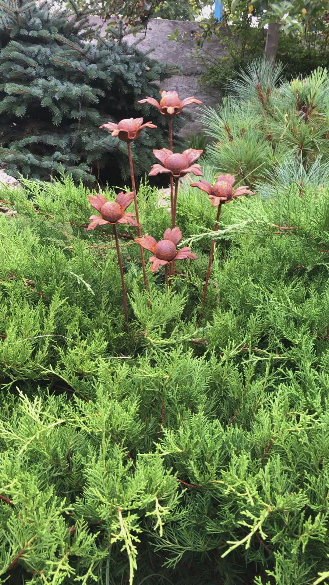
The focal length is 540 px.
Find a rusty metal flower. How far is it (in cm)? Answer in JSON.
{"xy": [170, 103], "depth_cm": 105.6}
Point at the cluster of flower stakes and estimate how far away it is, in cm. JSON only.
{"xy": [175, 172], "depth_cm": 102.7}
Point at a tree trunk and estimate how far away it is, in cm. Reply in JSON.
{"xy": [272, 41], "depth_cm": 317.2}
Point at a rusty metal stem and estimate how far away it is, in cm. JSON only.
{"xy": [137, 214], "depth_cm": 111.0}
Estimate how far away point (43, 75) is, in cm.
275.6
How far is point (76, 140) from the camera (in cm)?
282.6
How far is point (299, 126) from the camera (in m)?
2.111
